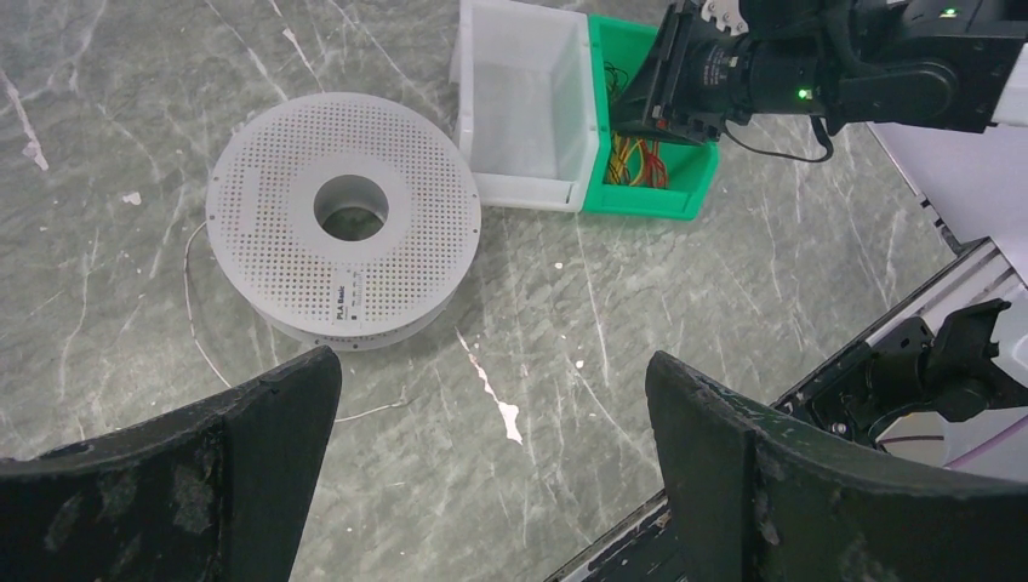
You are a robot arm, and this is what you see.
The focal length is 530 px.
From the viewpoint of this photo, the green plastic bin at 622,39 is 20 inches away.
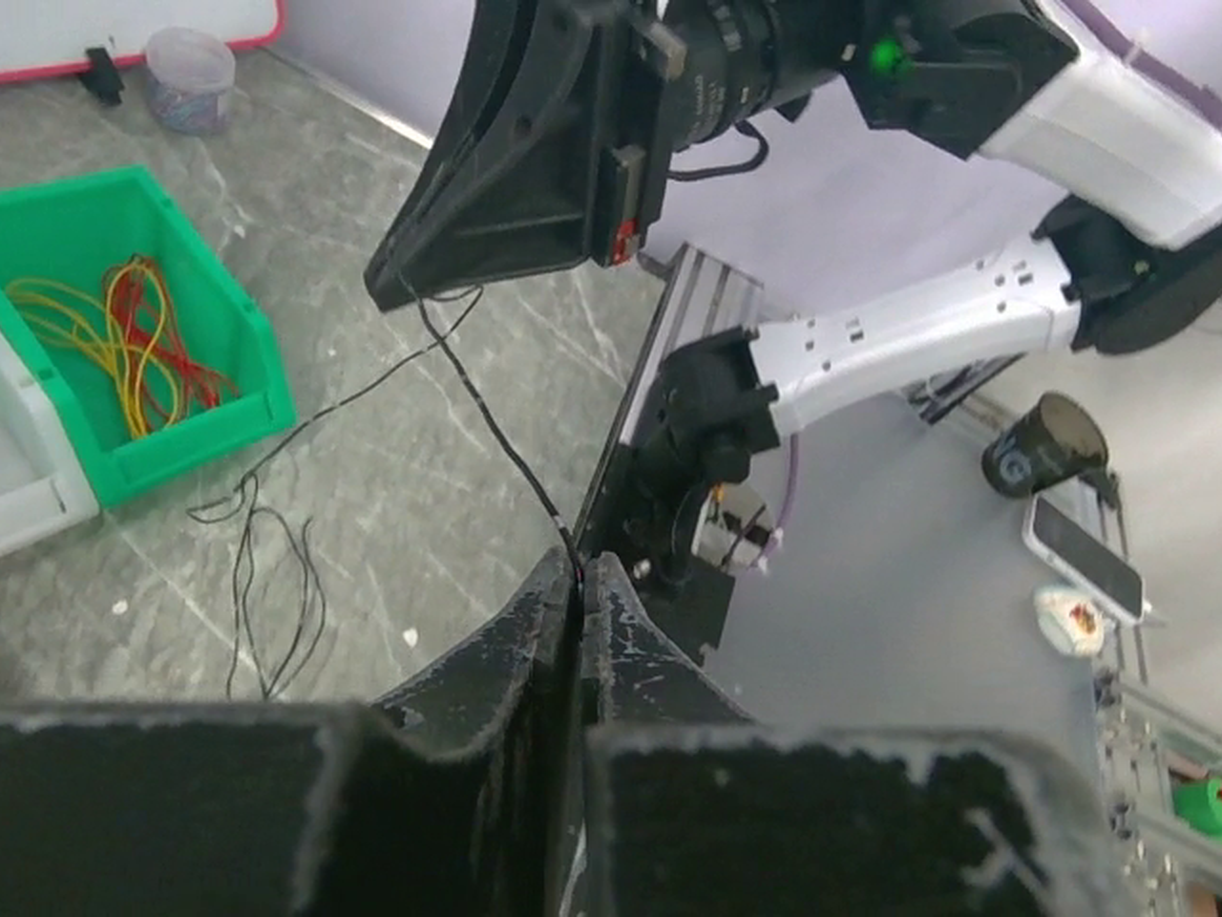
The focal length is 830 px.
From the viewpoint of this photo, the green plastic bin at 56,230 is 19 inches away.
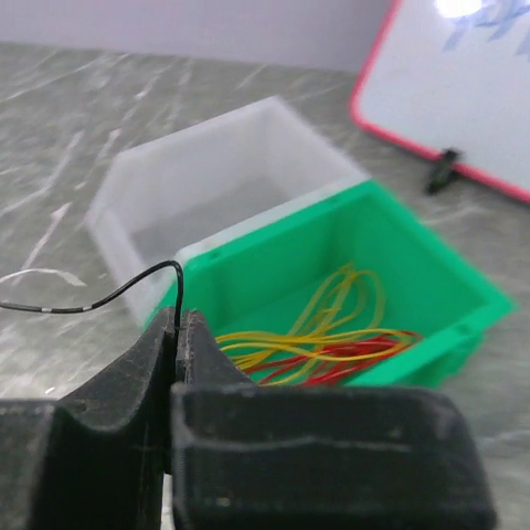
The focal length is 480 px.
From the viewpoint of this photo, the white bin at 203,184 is 16 inches away.
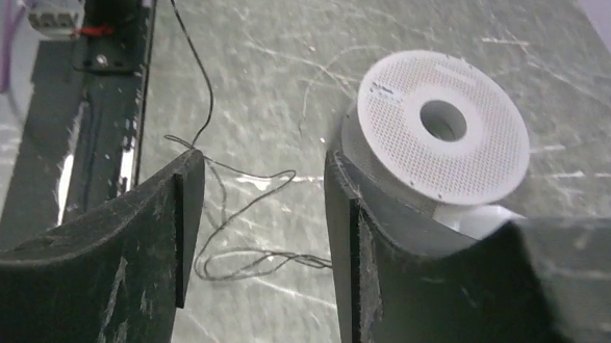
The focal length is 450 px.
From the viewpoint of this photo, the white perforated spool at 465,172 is 18 inches away.
